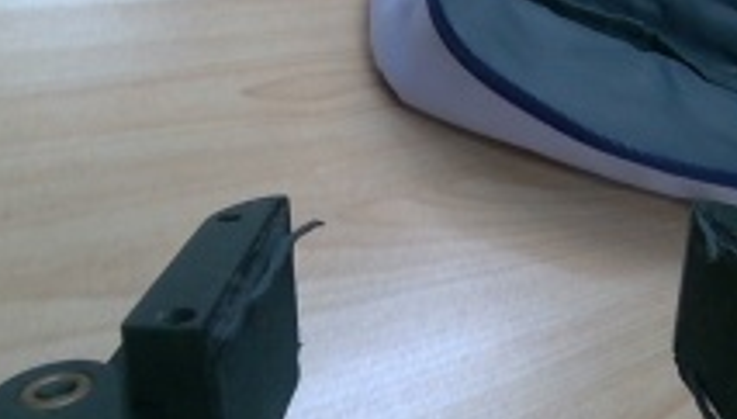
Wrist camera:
How far away from the viewer does the surface at (x=634, y=237) sit in inches? Round it. Format: JSON Answer: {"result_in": 11}
In this image, which is closer: the surface at (x=437, y=406) or the surface at (x=610, y=285)? Format: JSON Answer: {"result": "surface at (x=437, y=406)"}
Tell me how far into the scene the surface at (x=648, y=379) sits, measured from the camera. Measure in inches. Round it. Format: JSON Answer: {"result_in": 9}
Estimate the camera's range to the surface at (x=60, y=261). Measure in inches. Round it. Format: JSON Answer: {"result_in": 8}
dist the surface at (x=634, y=237) to the surface at (x=171, y=53) in inches? Round it. Format: JSON Answer: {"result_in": 7}
what is distance of the surface at (x=219, y=19) to the camera
Measure in inches. Round it. Format: JSON Answer: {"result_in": 11}
The surface at (x=219, y=19) and the surface at (x=610, y=285): distance in inches? Round it. Format: JSON Answer: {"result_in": 7}
Depth of the surface at (x=171, y=53) from the viewer in inches? Round it. Format: JSON Answer: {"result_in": 10}
